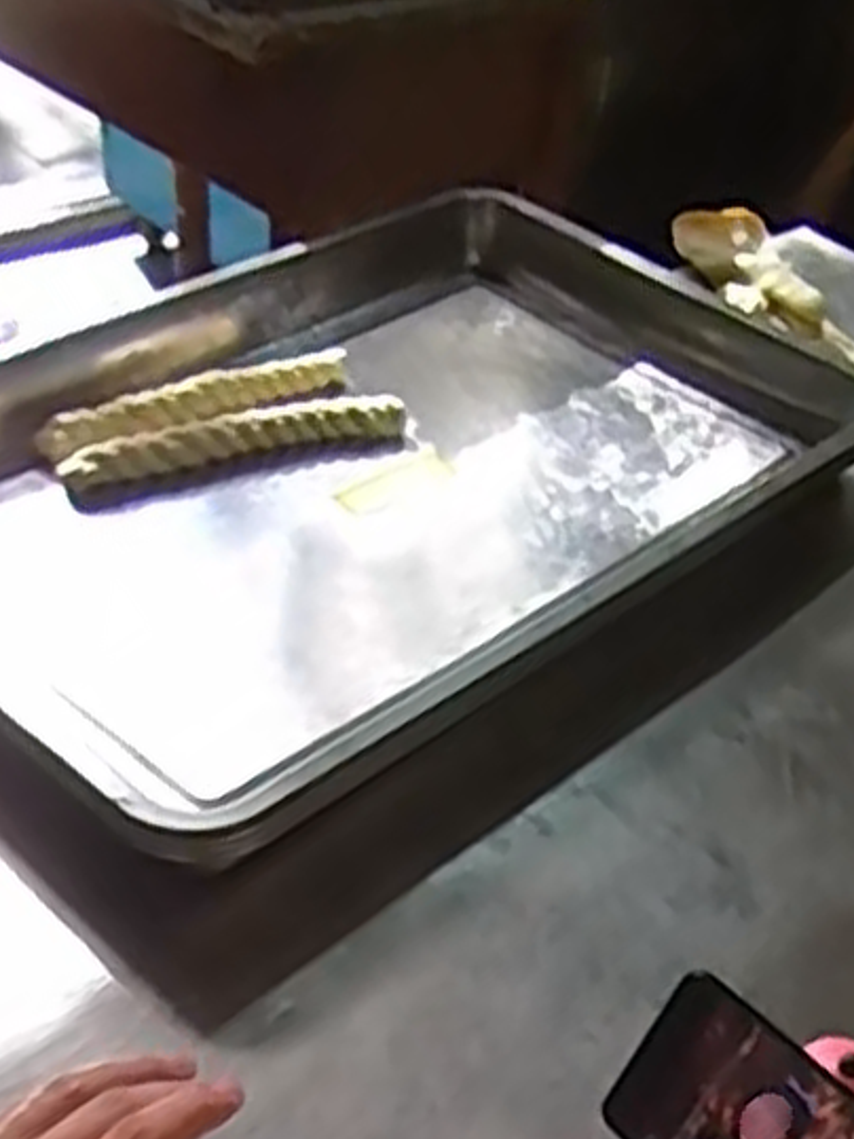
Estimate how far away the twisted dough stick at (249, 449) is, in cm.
88.8
